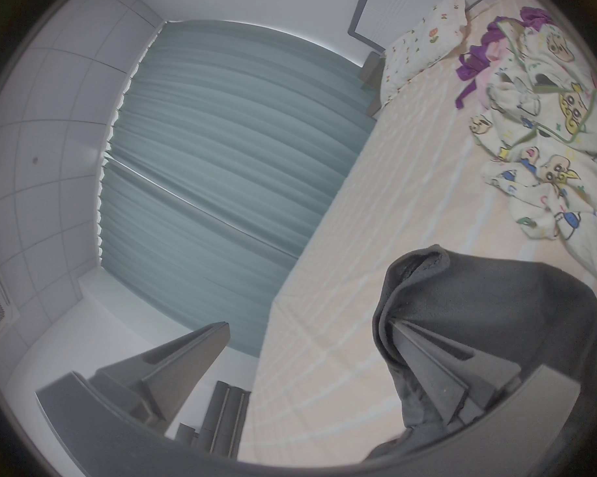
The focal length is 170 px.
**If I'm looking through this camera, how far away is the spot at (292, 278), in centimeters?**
It's about 101.7cm away.

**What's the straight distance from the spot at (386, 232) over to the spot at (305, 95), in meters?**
My estimate is 1.317m.

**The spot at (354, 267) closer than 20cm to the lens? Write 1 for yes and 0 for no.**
0

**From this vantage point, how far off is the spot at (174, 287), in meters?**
Its depth is about 1.638m.

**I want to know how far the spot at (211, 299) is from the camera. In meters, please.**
It's about 1.684m away.

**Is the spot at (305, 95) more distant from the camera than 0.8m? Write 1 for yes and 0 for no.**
1

